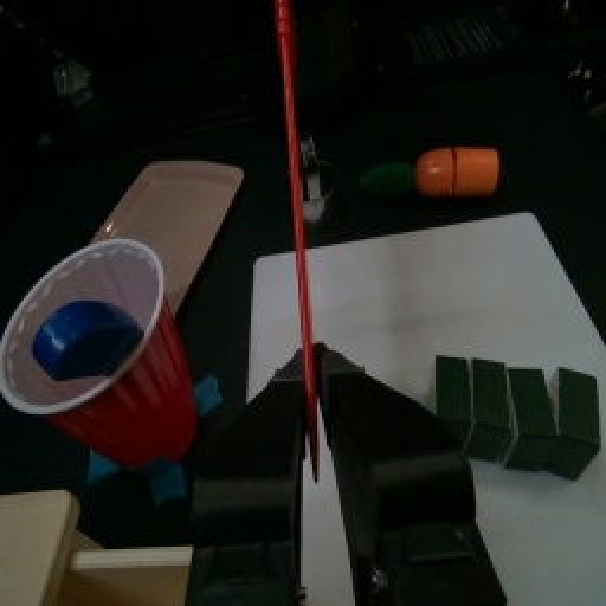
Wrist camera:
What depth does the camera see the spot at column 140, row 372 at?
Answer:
219mm.
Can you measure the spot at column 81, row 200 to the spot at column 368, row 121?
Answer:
405mm.
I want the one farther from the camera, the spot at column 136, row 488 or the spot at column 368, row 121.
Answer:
The spot at column 368, row 121.
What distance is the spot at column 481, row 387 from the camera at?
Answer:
235mm.
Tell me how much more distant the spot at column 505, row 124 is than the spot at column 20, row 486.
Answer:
136mm.
